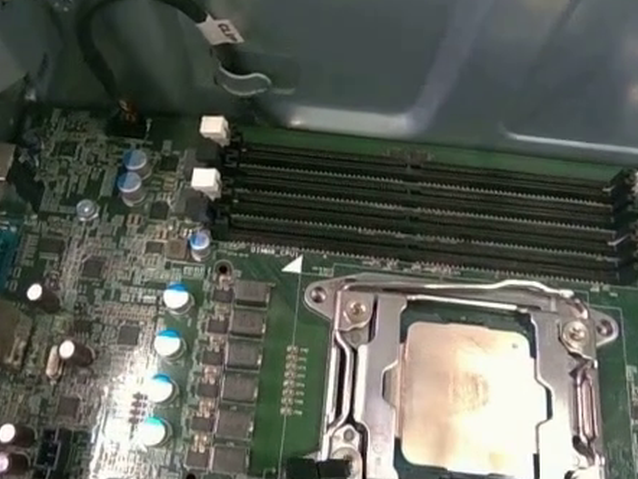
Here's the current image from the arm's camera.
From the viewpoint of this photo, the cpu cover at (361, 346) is 17.8 centimeters away.
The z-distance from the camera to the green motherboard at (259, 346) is 17.8 centimeters.
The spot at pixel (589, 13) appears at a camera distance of 15.7 centimeters.
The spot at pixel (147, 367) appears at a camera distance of 17.4 centimeters.
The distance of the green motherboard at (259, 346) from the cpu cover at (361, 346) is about 3.2 centimeters.
